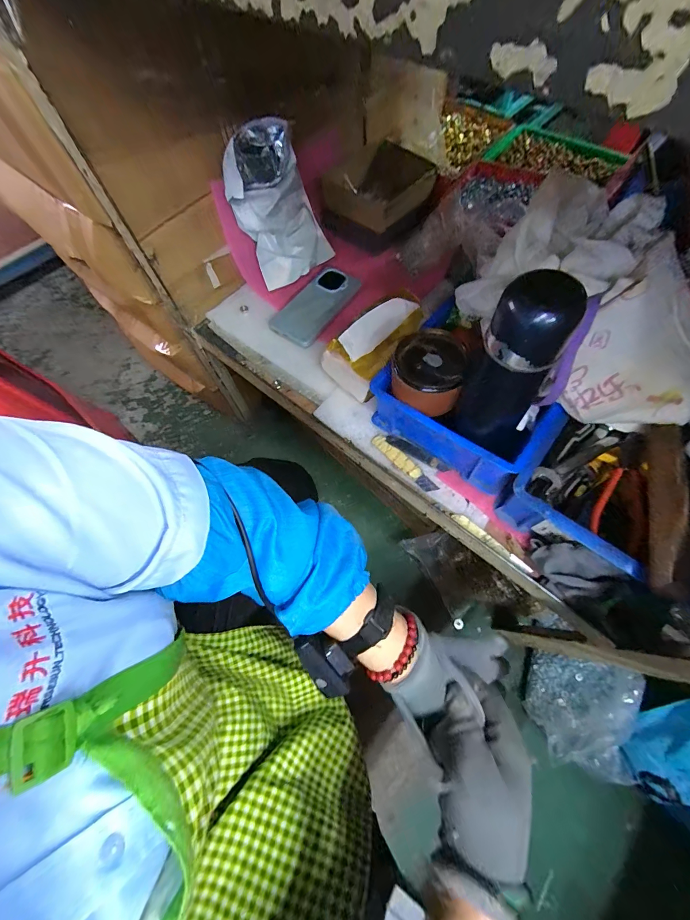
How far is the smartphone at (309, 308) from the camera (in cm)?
57.1
